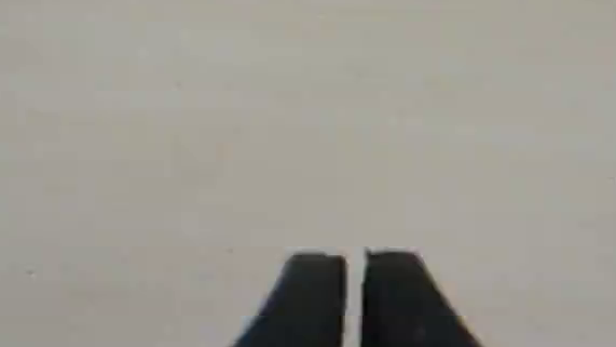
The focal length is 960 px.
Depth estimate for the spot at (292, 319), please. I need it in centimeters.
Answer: 9.7 centimeters
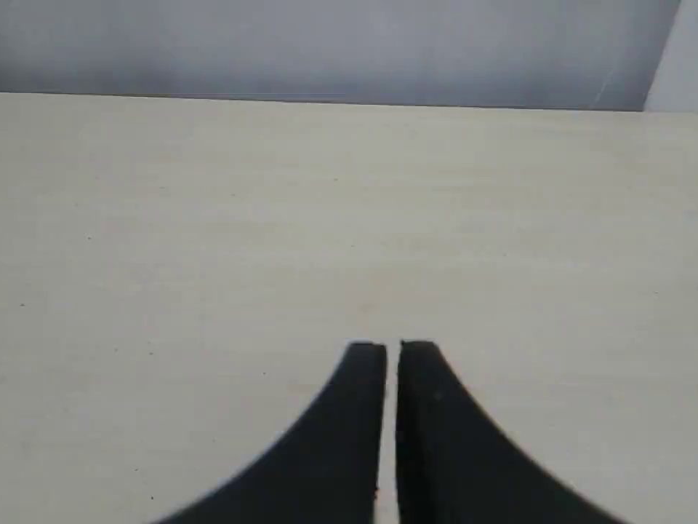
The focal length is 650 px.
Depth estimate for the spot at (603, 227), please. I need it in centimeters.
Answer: 48.5 centimeters
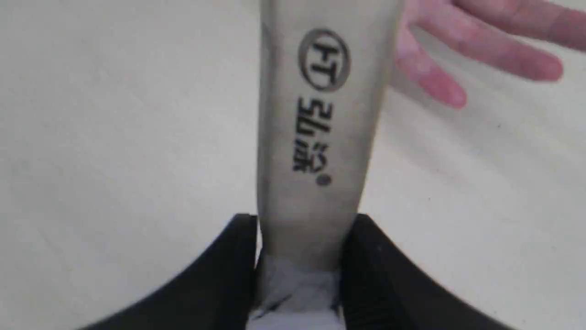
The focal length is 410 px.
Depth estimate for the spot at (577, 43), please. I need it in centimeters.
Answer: 17.1 centimeters
